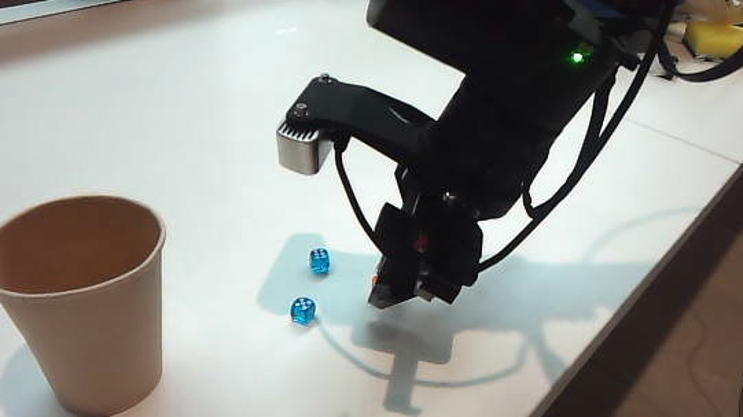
Sorting objects by depth in ascending order, with depth measured from the camera, which comes first, the cup at (70, 268) or the yellow sponge at (714, 41)? the cup
To give the cup at (70, 268) more sideways clearance from the yellow sponge at (714, 41), which way should the cup at (70, 268) be slid in the image, left or right? left
When the wrist drifts right in the image from above the yellow sponge at (714, 41), is it going away from or toward the cup at (70, 268)? away from
Suppose the image is rotated 180 degrees. Which of the yellow sponge at (714, 41) or the cup at (70, 268) would end up nearer the bottom edge? the yellow sponge
If this photo were flipped upside down, would the yellow sponge at (714, 41) appear above the cup at (70, 268)? no
